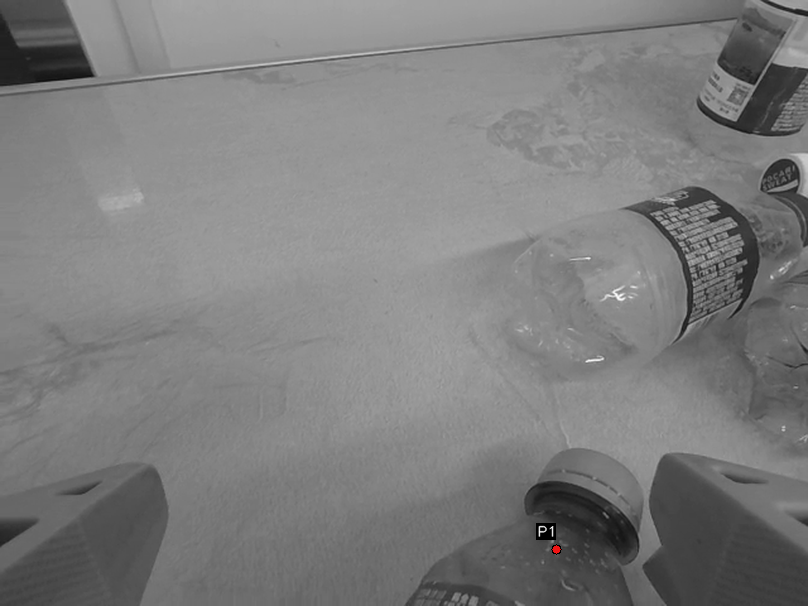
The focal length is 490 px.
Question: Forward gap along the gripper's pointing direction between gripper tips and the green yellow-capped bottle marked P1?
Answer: ~0.5in

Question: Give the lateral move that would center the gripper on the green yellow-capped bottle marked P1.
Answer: right: 1.5in

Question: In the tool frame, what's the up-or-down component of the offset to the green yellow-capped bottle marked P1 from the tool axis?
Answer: down: 1.4in

